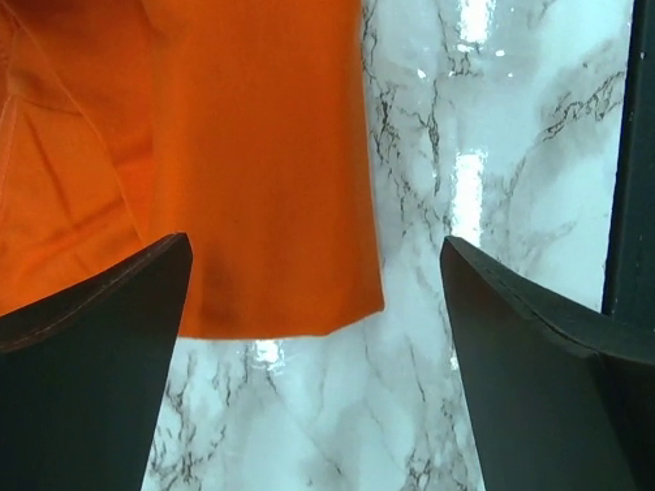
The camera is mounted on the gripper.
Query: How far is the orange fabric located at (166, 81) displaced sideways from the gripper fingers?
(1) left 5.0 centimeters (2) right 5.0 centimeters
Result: (1) left 5.0 centimeters
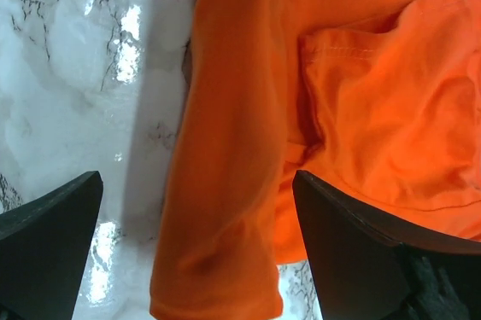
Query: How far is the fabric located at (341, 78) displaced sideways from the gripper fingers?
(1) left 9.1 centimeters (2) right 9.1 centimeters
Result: (2) right 9.1 centimeters
